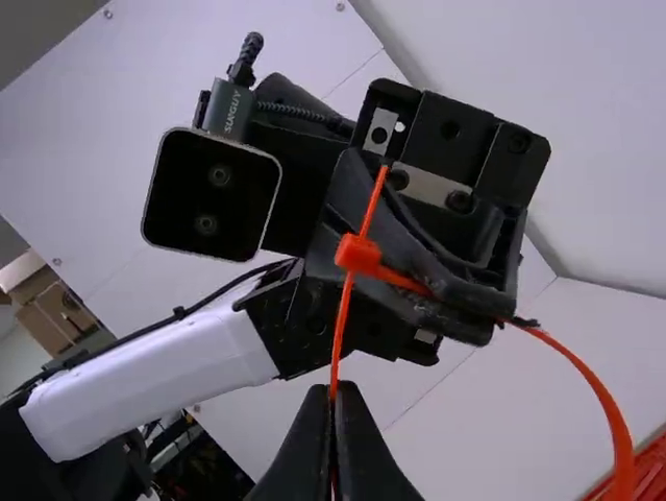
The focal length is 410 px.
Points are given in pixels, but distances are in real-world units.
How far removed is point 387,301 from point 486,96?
2.386 feet

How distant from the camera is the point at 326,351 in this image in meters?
0.240

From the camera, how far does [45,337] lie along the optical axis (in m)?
2.487

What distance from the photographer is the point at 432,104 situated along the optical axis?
144 mm

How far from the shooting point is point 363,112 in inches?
6.05

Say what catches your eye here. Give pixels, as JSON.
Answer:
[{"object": "strap", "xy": [341, 323]}]

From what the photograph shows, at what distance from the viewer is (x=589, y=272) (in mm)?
804

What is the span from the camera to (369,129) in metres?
0.153

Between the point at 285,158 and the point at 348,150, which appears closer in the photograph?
the point at 348,150

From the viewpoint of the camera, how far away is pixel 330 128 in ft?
0.669

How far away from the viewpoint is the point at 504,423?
0.644 meters

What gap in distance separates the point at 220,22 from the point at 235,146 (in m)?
0.764

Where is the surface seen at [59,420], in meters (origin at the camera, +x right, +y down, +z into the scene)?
(-0.185, 0.115, 0.273)

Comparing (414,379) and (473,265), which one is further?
(414,379)

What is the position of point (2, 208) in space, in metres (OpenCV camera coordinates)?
(-0.616, -0.079, 0.757)

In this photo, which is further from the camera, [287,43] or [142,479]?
[287,43]

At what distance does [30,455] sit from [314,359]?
0.661 feet

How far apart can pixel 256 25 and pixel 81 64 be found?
331mm
